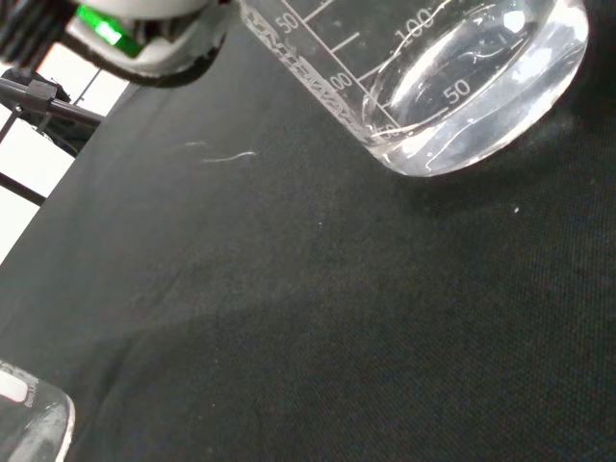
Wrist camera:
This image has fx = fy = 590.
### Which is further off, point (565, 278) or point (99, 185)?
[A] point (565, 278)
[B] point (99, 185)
[B] point (99, 185)

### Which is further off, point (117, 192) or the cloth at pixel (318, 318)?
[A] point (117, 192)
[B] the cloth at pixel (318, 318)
[A] point (117, 192)

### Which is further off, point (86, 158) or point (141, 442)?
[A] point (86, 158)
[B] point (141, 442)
[A] point (86, 158)

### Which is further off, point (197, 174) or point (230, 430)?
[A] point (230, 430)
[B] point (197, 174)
[B] point (197, 174)

